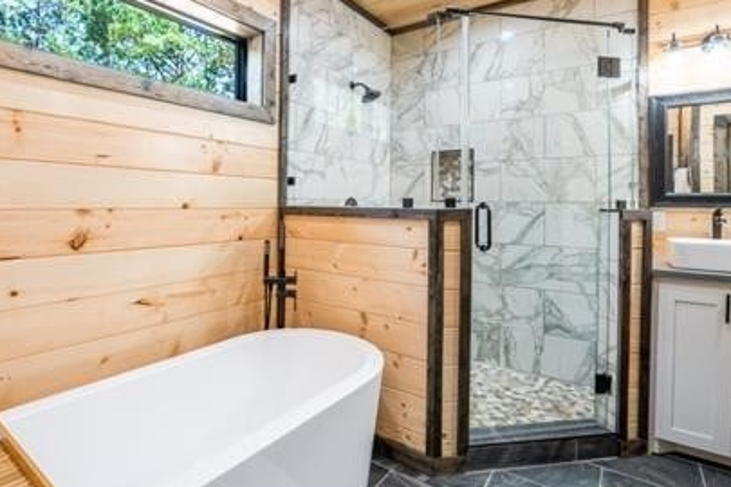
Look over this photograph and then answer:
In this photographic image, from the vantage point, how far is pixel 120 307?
1.80 metres

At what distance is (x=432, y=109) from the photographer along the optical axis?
11.1ft

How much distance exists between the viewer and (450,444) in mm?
2171

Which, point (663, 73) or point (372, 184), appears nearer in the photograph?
point (663, 73)

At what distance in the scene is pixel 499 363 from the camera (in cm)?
320

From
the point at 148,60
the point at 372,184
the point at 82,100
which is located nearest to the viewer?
the point at 82,100

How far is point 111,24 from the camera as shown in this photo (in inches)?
71.3

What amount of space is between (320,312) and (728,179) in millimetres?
2321

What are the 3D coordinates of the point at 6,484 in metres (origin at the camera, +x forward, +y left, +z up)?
(1.06, 0.84, -0.56)

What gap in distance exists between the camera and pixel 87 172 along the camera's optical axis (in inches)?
64.3

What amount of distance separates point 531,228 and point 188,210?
218 centimetres

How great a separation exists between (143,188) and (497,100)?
239 cm

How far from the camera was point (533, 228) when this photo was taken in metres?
3.07

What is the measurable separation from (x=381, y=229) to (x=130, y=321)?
1.15m

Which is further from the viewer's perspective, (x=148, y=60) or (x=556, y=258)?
(x=556, y=258)

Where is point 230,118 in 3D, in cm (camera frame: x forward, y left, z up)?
(219, 68, 64)

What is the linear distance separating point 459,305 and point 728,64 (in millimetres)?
2061

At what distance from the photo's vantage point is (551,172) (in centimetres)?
300

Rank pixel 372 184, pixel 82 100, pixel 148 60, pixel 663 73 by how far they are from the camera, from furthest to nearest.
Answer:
pixel 372 184 → pixel 663 73 → pixel 148 60 → pixel 82 100

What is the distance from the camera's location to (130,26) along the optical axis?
189 cm

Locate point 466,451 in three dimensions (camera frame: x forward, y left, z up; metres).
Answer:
(2.20, -0.46, -0.94)

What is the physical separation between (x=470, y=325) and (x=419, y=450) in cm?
62

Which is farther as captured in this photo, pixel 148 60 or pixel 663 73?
pixel 663 73
